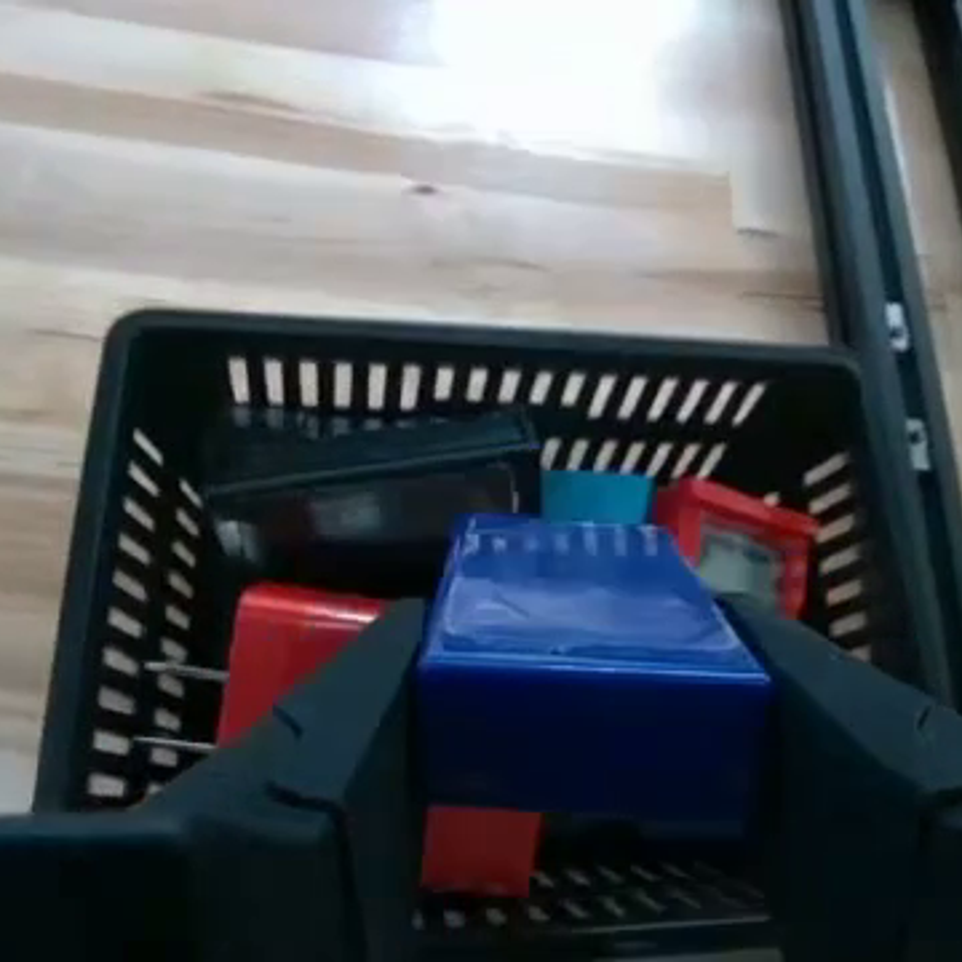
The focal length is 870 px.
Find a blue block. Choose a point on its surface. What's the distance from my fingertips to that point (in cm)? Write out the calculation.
Where the fingertips would meet: at (589, 627), depth ≈ 10.9 cm
Blue block: at (589, 680), depth ≈ 8.3 cm
Ahead = object depth − fingertip depth = 8.3 − 10.9 = -2.6 cm
Right of the fingertips ≈ -0.2 cm
Down from the fingertips ≈ 0.1 cm
Total distance = √(ahead² + right² + down²) = √((-2.6)² + (-0.2)² + 0.1²) = 2.6 cm
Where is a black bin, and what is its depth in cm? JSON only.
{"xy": [738, 415], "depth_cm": 19.6}
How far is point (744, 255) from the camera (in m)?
0.268
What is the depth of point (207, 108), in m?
0.255
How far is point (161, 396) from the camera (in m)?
0.170
